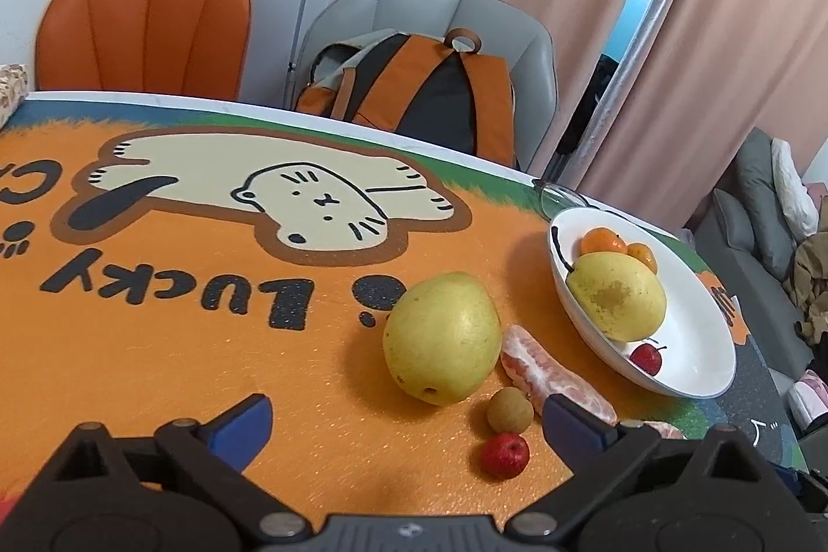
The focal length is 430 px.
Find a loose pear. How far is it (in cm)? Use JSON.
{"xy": [442, 339], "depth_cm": 19.9}
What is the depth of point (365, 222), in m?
0.326
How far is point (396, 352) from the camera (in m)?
0.204
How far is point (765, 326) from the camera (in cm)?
127.0
